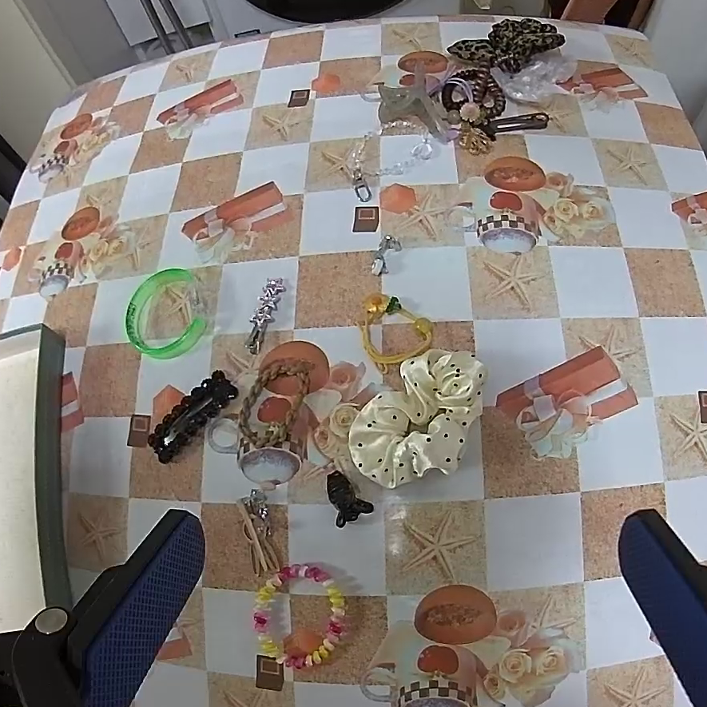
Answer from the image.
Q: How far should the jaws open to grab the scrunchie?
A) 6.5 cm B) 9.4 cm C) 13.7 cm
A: A
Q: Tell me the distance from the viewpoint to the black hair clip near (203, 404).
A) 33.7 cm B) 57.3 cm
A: A
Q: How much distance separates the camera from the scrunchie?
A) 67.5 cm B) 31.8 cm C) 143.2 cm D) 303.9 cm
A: B
